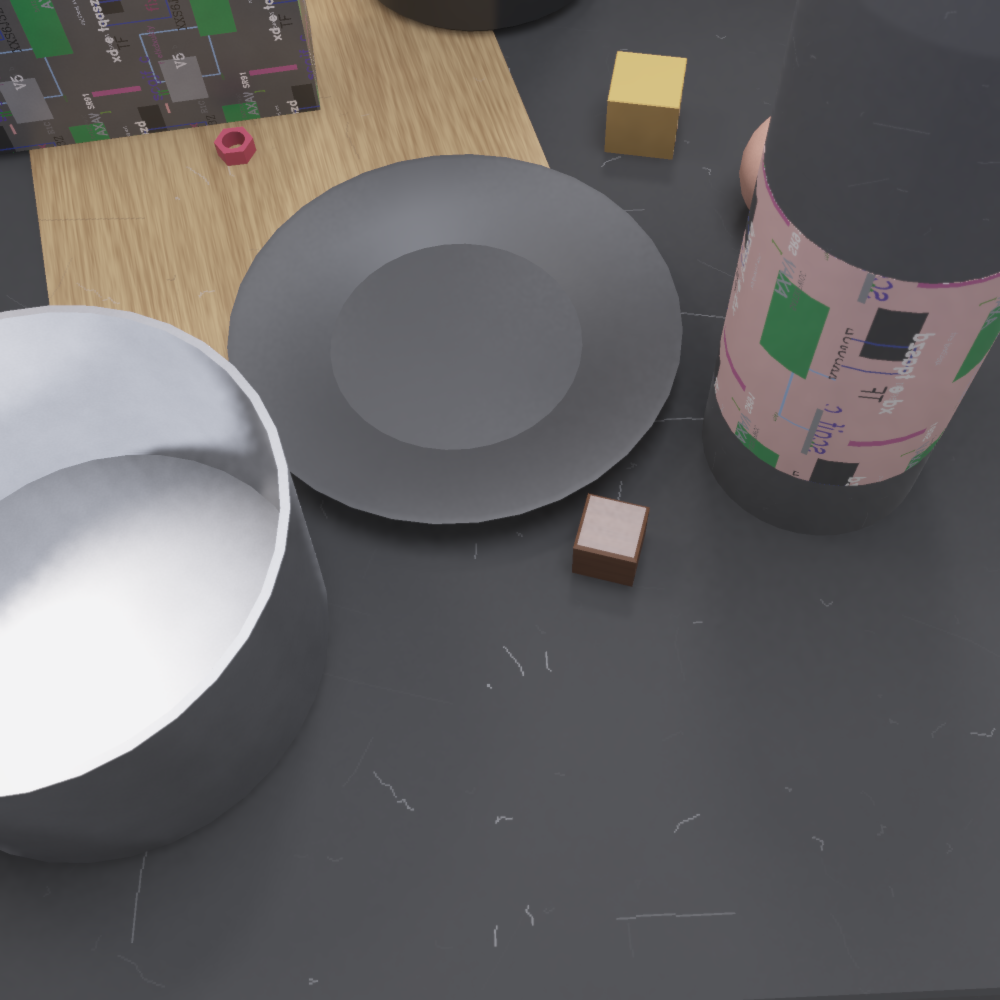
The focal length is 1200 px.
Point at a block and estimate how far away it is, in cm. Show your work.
Pixel: (644, 105)
Opposite edges: (637, 155), (650, 55)
Span in the image = √((650 − 637)² + (155 − 55)²) = 101 px
Real span ≈ 4.4 cm
Depth = focal length × real span ÷ span in the image = 1200 × 4.4 ÷ 101 = 52.3 cm
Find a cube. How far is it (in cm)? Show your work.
Pixel: (610, 539)
Opposite edges: (600, 578), (618, 500)
Span in the image = √((618 − 600)² + (578 − 500)²) = 80 px
Real span ≈ 3.1 cm
Depth = focal length × real span ÷ span in the image = 1200 × 3.1 ÷ 80 = 46.5 cm
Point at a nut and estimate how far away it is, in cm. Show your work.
Pixel: (233, 139)
Opposite edges: (216, 149), (253, 143)
Span in the image = √((253 − 216)² + (149 − 143)²) = 37 px
Real span ≈ 1.8 cm
Depth = focal length × real span ÷ span in the image = 1200 × 1.8 ÷ 37 = 58.4 cm
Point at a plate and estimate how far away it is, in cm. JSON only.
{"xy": [457, 337], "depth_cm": 51.0}
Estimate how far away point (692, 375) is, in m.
0.51
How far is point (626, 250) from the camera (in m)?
0.52
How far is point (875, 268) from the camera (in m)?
0.33
